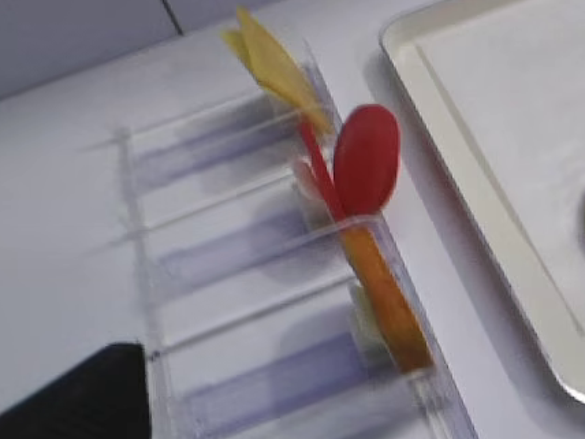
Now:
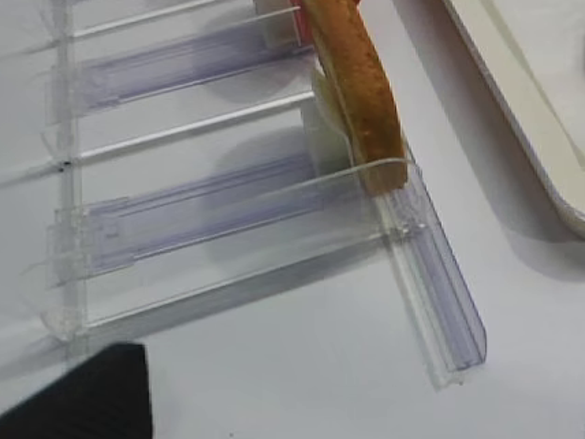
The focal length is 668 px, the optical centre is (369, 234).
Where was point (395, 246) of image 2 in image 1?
[431, 415]
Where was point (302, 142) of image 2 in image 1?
[344, 323]
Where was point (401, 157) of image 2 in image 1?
[429, 364]
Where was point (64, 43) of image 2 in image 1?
[140, 235]
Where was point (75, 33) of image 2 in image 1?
[148, 225]
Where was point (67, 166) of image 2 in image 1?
[156, 355]
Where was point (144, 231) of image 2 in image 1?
[225, 413]
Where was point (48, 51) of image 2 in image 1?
[127, 243]
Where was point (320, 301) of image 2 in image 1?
out of view
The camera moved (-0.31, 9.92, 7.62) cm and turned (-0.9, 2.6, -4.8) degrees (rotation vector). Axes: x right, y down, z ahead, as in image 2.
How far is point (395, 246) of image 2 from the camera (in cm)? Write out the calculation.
In image 1: (431, 415)
Lens distortion: small
Corrected for the turn = (431, 415) rotated by (0.9, -2.6, 4.8) degrees = (386, 407)
Parallax in y = 407 - 246 = 161 px
Pixels from centre = 407 - 234 = 173 px
Depth = (focal length * move down - pixels from centre * move ahead) / parallax = (668 * 9.92 - 173 * 7.62) / 161 = (6626.56 - 1318.26) / 161 = 5308.3 / 161 = 33.0 cm
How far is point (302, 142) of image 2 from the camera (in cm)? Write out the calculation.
In image 1: (344, 323)
Lens distortion: small
Corrected for the turn = (344, 323) rotated by (0.9, -2.6, 4.8) degrees = (307, 309)
Parallax in y = 309 - 142 = 167 px
Pixels from centre = 309 - 234 = 75 px
Depth = (focal length * move down - pixels from centre * move ahead) / parallax = (668 * 9.92 - 75 * 7.62) / 167 = (6626.56 - 571.5) / 167 = 6055.06 / 167 = 36.3 cm
